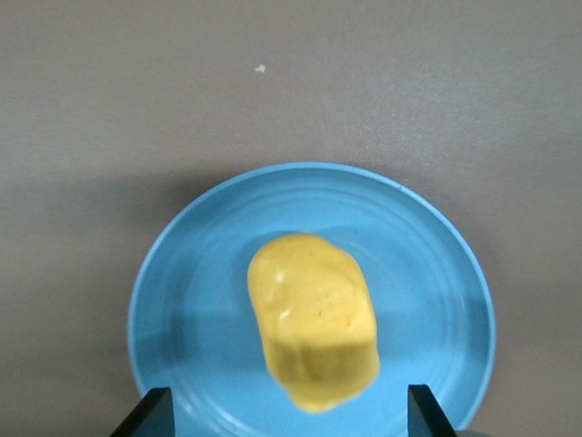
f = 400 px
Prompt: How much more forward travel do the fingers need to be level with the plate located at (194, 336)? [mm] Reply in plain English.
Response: For the fingertips to be even with the plate located at (194, 336), the arm must advance 69 mm.

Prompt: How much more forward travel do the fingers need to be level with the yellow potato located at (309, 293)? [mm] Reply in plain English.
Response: For the fingertips to be even with the yellow potato located at (309, 293), the arm must advance 20 mm.

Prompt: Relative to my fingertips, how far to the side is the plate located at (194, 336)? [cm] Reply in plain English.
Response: In the left-right direction, the plate located at (194, 336) is displaced from the claw by 6.0 cm left.

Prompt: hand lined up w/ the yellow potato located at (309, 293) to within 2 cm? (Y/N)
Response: N.

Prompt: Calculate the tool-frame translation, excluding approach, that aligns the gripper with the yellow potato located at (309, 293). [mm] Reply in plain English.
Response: To line the gripper up with the yellow potato located at (309, 293) in its own frame, it should move 7 mm right and 38 mm up.

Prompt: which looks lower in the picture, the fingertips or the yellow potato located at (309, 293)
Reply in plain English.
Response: In the picture, the fingertips appear lower than the yellow potato located at (309, 293).

